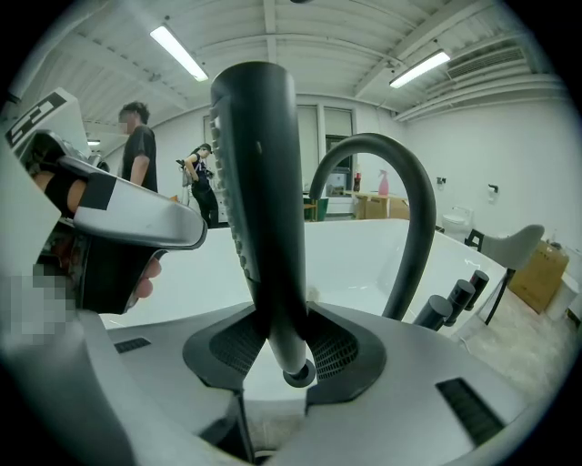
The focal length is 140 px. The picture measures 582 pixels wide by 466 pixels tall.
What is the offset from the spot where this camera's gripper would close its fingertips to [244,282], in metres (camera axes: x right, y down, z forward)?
(-0.258, 0.229, 0.644)

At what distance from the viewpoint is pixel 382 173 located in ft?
3.091

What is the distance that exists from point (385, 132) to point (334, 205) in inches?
84.95

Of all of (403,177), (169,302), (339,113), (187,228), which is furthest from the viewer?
(339,113)

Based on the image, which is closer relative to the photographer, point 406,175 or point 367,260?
point 406,175

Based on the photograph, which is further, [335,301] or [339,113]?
[339,113]

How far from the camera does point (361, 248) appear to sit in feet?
2.587

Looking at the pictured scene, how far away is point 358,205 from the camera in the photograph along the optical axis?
2.693m

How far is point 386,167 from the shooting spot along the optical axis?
8.574 ft

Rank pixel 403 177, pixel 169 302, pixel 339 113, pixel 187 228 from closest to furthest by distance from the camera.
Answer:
1. pixel 187 228
2. pixel 403 177
3. pixel 169 302
4. pixel 339 113

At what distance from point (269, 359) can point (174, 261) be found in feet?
2.493

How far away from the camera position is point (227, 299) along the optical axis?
738mm

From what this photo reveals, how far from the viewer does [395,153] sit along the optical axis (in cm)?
9.8

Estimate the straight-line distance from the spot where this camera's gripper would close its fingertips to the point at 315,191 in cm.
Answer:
18.7

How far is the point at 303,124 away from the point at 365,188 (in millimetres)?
1928

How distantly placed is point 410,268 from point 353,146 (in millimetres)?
147

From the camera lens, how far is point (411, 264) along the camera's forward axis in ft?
0.330

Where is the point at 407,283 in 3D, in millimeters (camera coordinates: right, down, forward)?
(113, 47, 104)

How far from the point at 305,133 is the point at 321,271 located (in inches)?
112.85

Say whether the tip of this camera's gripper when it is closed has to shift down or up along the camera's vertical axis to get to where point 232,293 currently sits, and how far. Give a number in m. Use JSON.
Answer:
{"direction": "down", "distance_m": 0.303}

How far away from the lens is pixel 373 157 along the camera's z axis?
2.558 metres

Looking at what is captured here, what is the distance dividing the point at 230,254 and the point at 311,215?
1.630m

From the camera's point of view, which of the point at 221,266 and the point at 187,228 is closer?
the point at 187,228

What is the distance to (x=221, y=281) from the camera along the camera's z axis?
2.421 ft

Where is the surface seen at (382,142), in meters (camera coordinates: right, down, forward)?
(0.091, -0.091, 0.106)

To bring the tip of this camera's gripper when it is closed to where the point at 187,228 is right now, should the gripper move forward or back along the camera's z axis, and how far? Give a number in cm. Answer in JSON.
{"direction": "back", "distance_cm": 3.0}

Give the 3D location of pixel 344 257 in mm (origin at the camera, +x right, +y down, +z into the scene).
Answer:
(325, 139, 787)
